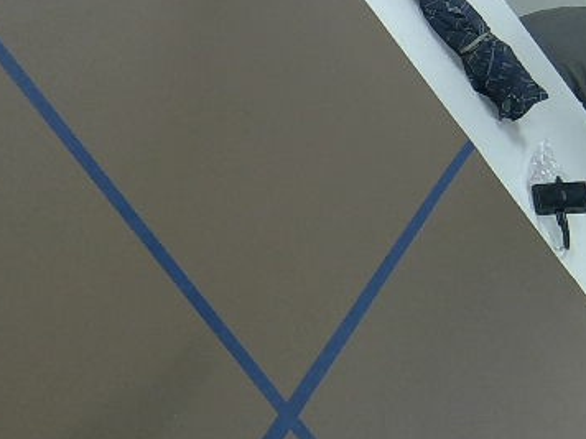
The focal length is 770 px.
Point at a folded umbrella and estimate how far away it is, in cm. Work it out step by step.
Position in the image: (471, 38)
Edge pixels: (440, 35), (475, 8)
Size in the image = √((475 - 440)² + (35 - 8)²) = 44 px
Actual size ≈ 5.7 cm
Distance from the camera = focal length × actual size / size in the image = 770 × 5.7 / 44 = 99.8 cm
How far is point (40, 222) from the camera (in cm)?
37.1
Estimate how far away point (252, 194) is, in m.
0.483
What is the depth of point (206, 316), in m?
0.412
